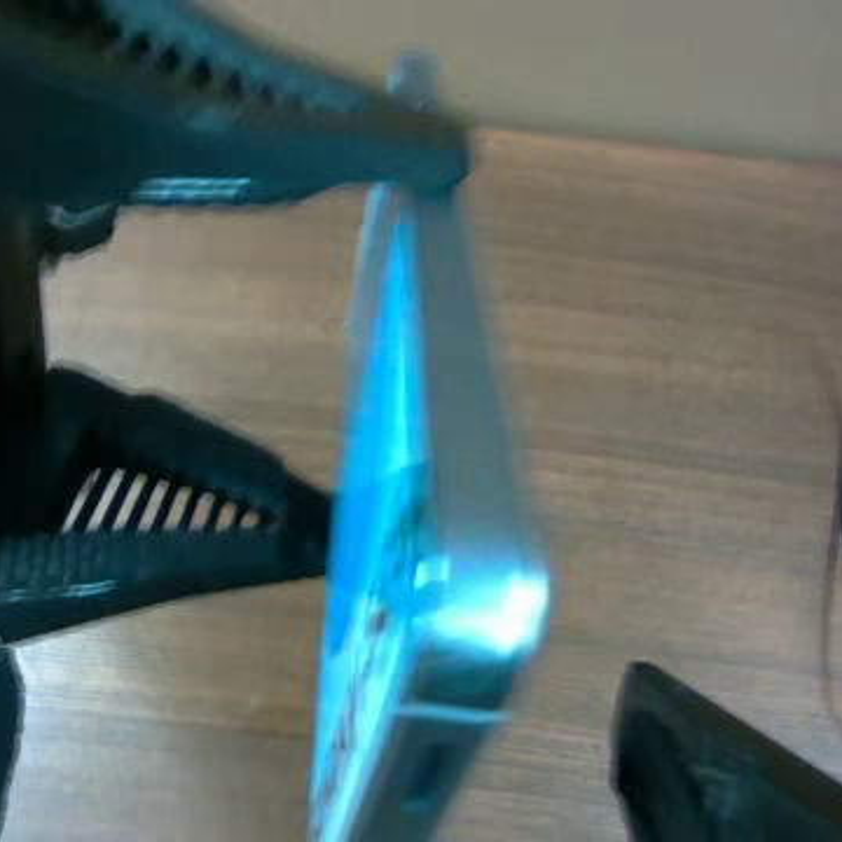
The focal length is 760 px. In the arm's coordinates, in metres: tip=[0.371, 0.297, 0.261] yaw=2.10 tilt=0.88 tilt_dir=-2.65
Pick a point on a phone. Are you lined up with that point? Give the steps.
Phone: at (436, 604)
Where the gripper would land if lowered vertically: (316, 697)
Offset right in the image: about 0.006 m
Offset up in the image: about 0.000 m
Image right, in the arm's axes = (cos(yaw), sin(yaw)) = (cos(2.10), sin(2.10)) = (-0.505, 0.863)
Image up, in the arm's axes = (-sin(yaw), cos(yaw)) = (-0.863, -0.505)
Move = offset right * image right + offset up * image up = 0.006 * (-0.505, 0.863) + 0.000 * (-0.863, -0.505) = (-0.003, 0.005) m
Target = tip + move = (0.371, 0.297) + (-0.003, 0.005) = (0.368, 0.302) m
Distance to move = sqrt((-0.003)^2 + 0.005^2) = 0.006 m
Lined up (within 0.02 m)? 0.006 < 0.02, so yes
